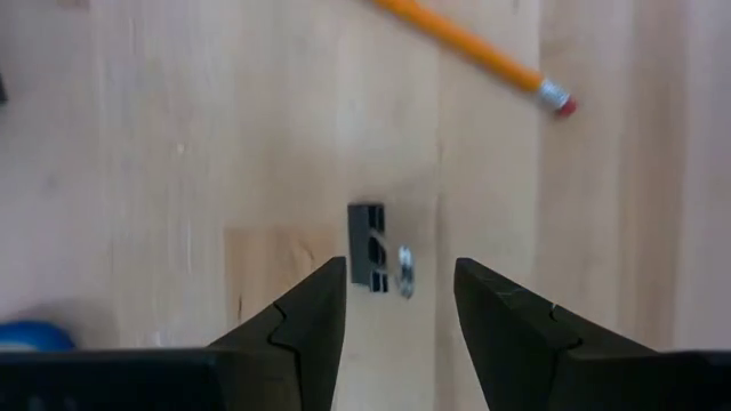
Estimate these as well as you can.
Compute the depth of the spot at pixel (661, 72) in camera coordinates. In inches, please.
6.6 inches.
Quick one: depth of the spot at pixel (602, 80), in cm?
16.3 centimeters.
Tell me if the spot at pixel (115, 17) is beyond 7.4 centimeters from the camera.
Yep.
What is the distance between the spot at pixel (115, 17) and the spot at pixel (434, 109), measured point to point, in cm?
12.2 centimeters.
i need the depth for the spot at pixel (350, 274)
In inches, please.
5.9 inches.
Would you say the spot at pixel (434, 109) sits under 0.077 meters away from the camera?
Nope.
